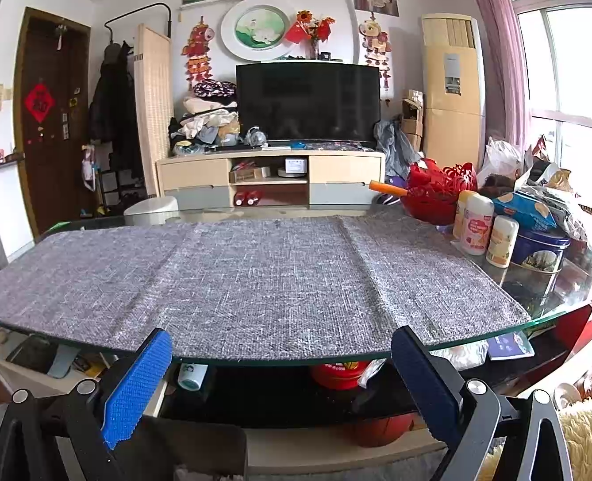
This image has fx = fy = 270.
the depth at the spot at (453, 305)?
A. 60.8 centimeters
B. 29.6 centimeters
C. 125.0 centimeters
B. 29.6 centimeters

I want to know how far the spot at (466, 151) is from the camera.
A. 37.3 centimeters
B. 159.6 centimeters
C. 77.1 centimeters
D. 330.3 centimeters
B. 159.6 centimeters

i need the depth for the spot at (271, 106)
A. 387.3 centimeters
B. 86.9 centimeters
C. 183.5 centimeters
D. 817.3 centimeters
C. 183.5 centimeters

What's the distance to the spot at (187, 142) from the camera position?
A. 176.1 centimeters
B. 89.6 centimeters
A. 176.1 centimeters

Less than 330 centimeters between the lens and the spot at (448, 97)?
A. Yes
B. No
A. Yes

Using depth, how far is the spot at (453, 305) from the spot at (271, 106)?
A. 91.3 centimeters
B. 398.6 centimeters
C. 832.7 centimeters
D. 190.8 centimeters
D. 190.8 centimeters

